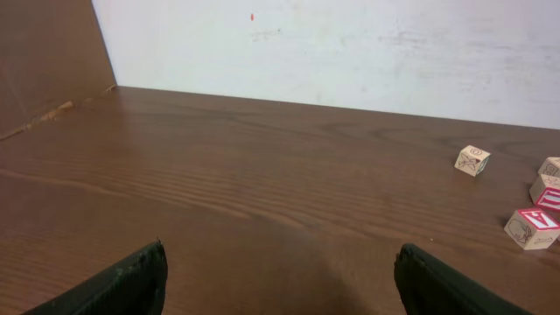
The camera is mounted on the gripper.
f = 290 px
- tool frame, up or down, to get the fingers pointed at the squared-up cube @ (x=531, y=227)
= down
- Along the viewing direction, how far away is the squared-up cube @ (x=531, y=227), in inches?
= 11.2
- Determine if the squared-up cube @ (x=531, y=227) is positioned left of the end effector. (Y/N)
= N.
